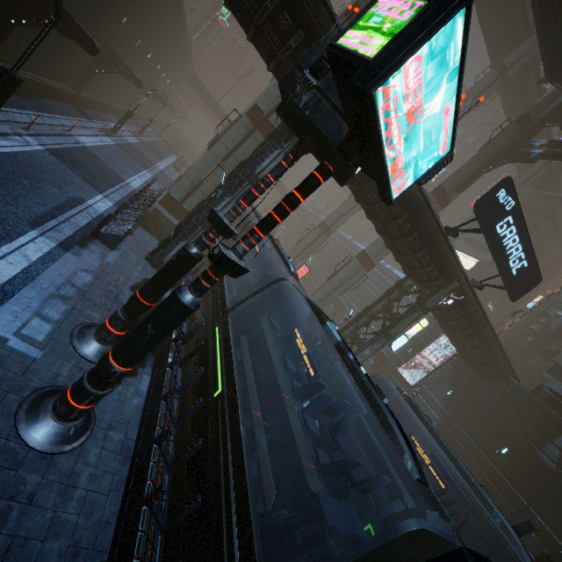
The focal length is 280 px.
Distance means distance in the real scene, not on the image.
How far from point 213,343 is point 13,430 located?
5817mm

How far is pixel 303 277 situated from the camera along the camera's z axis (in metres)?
31.7

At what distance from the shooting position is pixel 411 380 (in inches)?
1156

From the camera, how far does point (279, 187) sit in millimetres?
66938

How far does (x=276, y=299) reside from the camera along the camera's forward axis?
1108 cm

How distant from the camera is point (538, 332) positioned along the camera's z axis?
113 feet

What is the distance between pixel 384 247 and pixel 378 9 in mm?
25753

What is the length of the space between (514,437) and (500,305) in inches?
1432

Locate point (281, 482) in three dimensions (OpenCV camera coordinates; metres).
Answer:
(0.01, 5.14, 7.17)

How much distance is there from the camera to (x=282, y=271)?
1569cm

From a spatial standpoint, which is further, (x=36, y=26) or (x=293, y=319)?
(x=36, y=26)

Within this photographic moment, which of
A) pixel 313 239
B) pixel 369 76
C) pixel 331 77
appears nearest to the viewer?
pixel 369 76

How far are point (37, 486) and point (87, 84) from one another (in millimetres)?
31491

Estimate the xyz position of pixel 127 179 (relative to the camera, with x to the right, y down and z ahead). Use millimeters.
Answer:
(-10651, -7050, 19531)

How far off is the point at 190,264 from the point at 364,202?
37.3ft

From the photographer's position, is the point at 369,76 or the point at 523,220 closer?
the point at 369,76

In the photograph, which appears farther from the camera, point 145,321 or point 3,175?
point 3,175

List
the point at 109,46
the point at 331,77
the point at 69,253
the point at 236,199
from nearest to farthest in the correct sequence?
the point at 331,77 < the point at 69,253 < the point at 236,199 < the point at 109,46

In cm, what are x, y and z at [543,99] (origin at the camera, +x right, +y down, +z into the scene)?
(2284, -1575, 2441)

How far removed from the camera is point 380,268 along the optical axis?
4369 cm

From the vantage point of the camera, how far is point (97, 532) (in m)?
5.02

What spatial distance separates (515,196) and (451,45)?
1294 centimetres

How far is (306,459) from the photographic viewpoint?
5.48 metres
